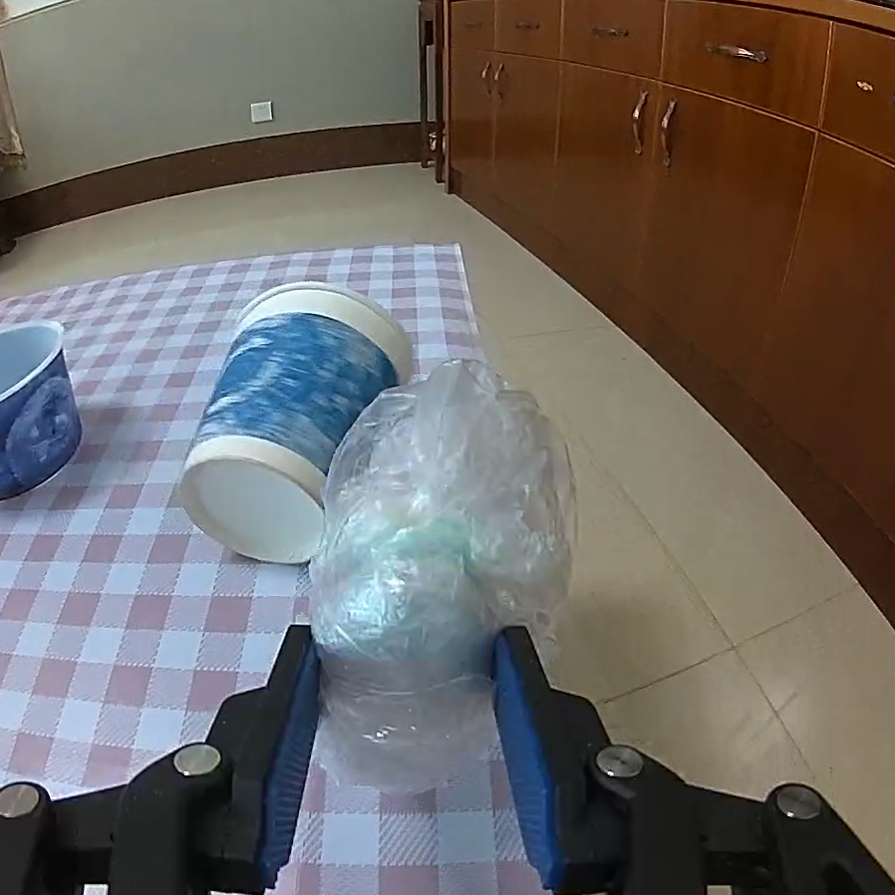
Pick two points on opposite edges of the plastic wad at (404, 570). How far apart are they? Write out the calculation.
True span ≈ 5.2 cm
Edges: (316, 553), (563, 603)
Apparent span = sqrt((563 - 316)^2 + (603 - 553)^2) = 252 px
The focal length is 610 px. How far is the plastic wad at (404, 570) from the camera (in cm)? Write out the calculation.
Distance = focal length * true span / apparent span = 610 * 5.2 / 252 = 12.6 cm
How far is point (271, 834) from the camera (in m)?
0.066
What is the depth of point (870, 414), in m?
0.646
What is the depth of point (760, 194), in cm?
73.6
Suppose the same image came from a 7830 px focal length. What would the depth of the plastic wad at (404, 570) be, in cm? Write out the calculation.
Distance = focal length * true span / apparent span = 7830 * 5.2 / 252 = 161.6 cm
